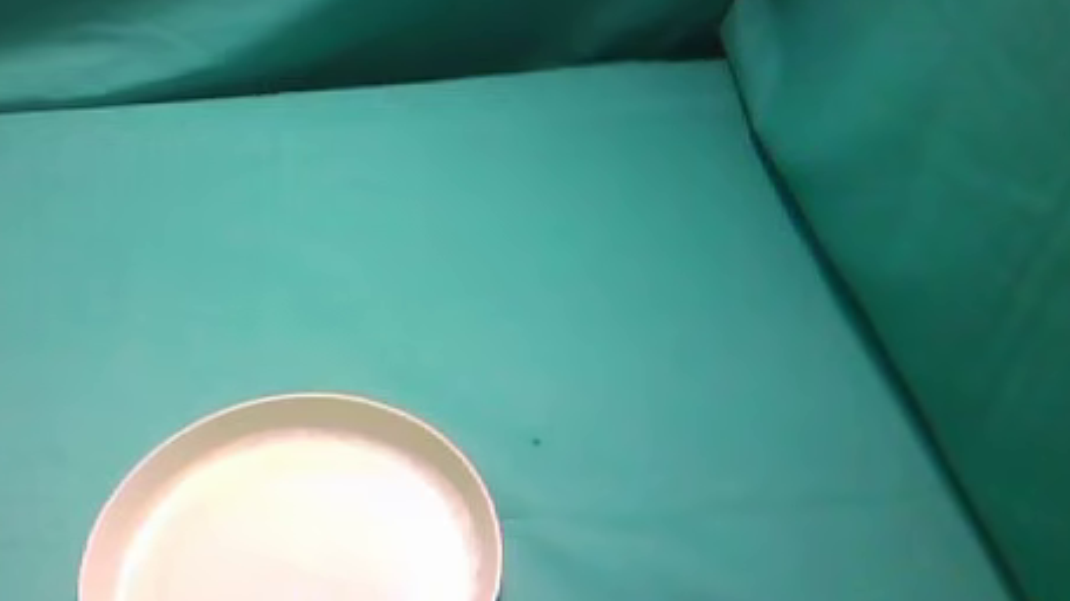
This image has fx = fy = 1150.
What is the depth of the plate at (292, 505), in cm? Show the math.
Actual span ~ 18.6 cm
Edges: (78, 599), (501, 540)
Span in the image = sqrt((501 - 78)**2 + (599 - 540)**2) = 427 px
Distance = focal length * actual span / span in the image = 1150 * 18.6 / 427 = 50.1 cm
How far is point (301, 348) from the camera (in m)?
0.628
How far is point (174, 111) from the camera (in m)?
0.791
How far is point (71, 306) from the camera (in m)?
0.667
